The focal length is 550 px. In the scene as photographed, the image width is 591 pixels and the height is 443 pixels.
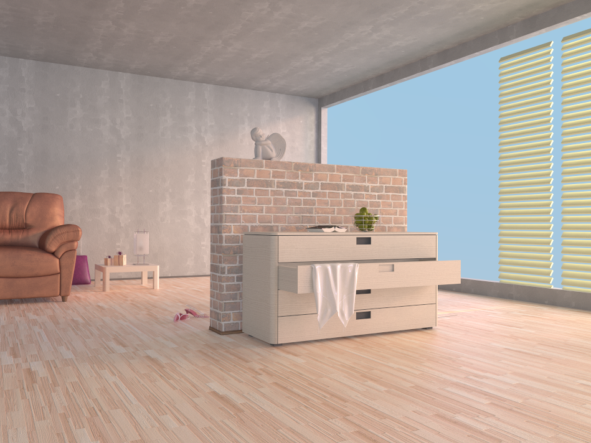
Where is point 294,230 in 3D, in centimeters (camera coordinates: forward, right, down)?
(351, -1, 6)

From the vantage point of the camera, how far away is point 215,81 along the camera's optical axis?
22.8ft

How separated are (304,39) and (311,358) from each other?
11.9 feet

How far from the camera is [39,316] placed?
390cm

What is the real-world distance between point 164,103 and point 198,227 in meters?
1.59

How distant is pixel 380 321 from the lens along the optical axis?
3.27 metres

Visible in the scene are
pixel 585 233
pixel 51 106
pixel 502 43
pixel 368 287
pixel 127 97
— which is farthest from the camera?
pixel 127 97

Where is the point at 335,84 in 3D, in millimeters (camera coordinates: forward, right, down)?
(7072, 510, -1758)

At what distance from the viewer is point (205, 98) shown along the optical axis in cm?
707

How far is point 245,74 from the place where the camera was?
21.7 ft

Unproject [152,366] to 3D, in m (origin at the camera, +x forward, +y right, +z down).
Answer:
(2.53, -0.66, 0.66)

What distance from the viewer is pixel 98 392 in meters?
2.13

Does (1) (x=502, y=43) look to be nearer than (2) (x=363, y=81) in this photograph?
Yes

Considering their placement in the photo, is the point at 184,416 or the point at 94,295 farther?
the point at 94,295

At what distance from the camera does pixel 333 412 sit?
6.30 feet

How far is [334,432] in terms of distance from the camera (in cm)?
173

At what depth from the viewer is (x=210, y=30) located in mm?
5151

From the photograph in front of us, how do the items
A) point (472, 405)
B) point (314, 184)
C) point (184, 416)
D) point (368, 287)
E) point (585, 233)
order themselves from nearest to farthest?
point (184, 416) < point (472, 405) < point (368, 287) < point (314, 184) < point (585, 233)

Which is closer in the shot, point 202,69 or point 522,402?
point 522,402

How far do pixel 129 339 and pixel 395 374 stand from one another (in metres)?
1.55

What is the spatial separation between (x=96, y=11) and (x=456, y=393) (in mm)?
4236

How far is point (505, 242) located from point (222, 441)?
4026 mm

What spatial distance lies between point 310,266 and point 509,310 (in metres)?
2.22
